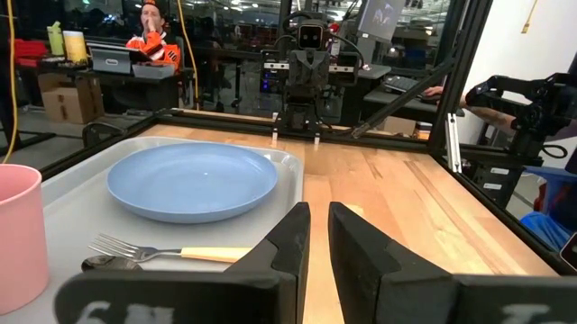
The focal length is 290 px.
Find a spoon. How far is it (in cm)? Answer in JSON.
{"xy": [101, 262], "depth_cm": 29.6}
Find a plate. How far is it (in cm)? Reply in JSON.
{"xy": [191, 183], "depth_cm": 48.7}
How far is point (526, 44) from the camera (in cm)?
197.5
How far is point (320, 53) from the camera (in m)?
0.544
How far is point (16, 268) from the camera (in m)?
0.230
